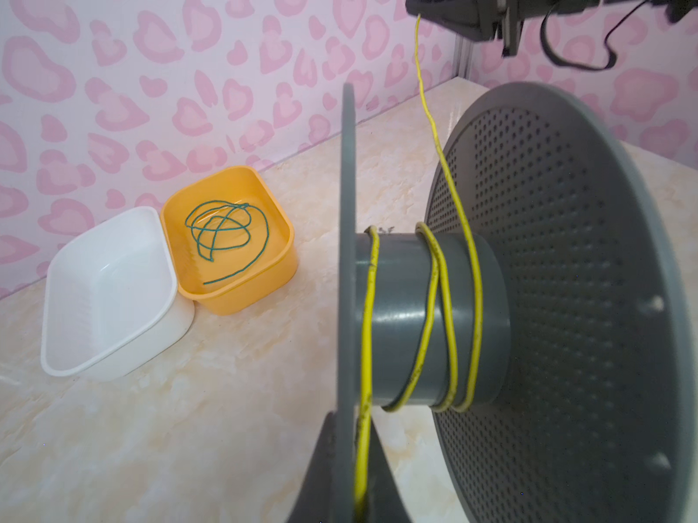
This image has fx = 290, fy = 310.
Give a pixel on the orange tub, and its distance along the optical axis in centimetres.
<256, 294>, 39 cm
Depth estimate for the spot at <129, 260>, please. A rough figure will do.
49 cm
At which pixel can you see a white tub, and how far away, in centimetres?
<120, 353>, 33 cm
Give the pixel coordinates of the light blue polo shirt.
no light blue polo shirt in view
